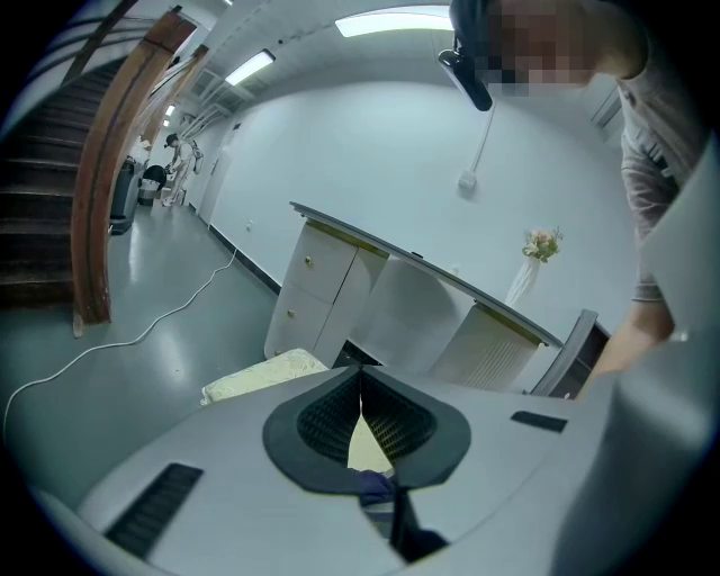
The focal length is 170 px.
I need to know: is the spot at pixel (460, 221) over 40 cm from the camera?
Yes.
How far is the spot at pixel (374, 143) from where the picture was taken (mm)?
1001
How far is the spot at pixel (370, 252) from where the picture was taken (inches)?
23.4
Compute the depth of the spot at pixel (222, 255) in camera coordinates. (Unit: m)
1.540
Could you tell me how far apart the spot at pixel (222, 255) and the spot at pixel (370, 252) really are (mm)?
1811
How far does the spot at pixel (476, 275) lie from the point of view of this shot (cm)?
82.4
